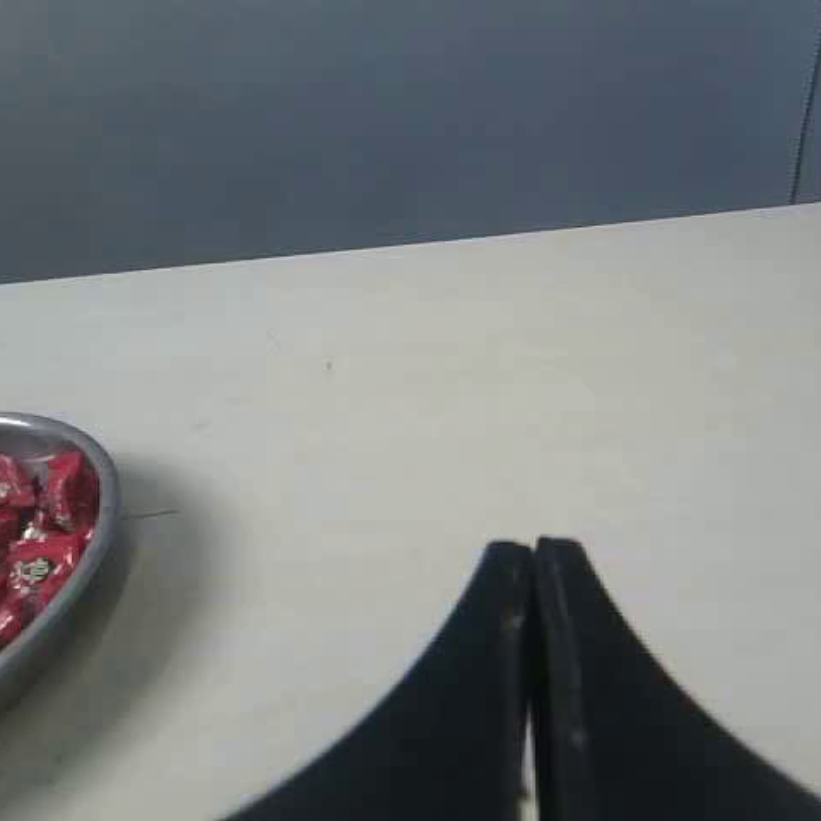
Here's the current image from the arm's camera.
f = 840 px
Figure out whether the steel bowl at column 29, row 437 lies left or right of the hand. Use a full sentence.
Answer: Relative to the gripper, the steel bowl is on the left.
find the forward offset of the steel bowl from the fingertips along the gripper's pointing direction
Use a full sentence.
Answer: Projected onto the approach axis, the distance from the fingertips to the steel bowl comes to 28.5 cm.
